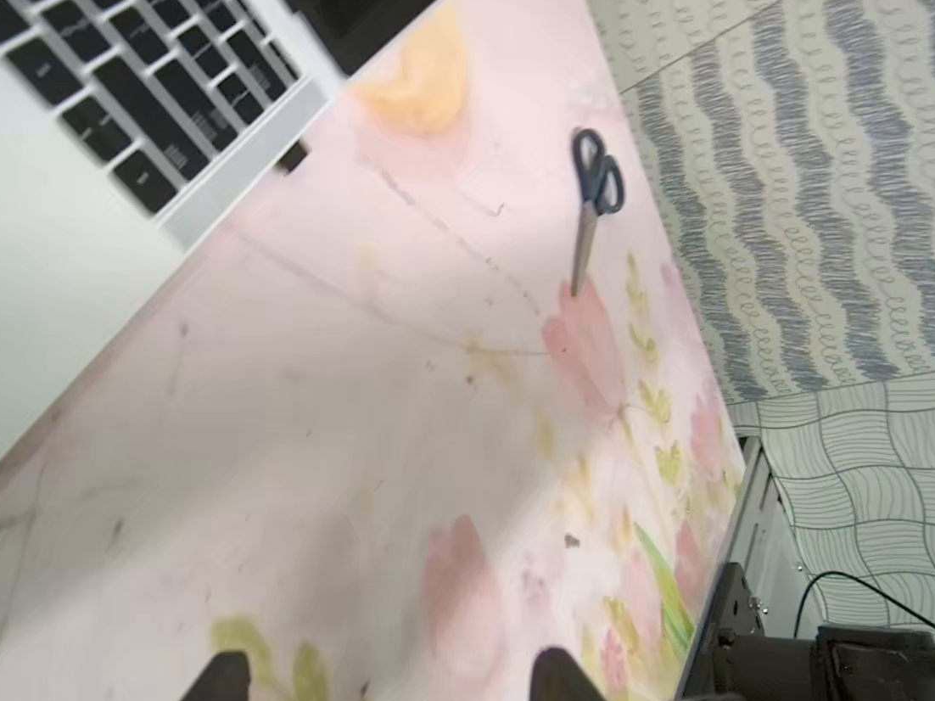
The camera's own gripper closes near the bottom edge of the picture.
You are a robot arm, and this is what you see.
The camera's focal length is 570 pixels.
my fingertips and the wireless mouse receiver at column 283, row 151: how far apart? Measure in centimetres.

18.9 centimetres

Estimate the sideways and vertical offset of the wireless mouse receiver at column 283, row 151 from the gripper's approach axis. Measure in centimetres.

4.2 centimetres to the left, then 5.4 centimetres up

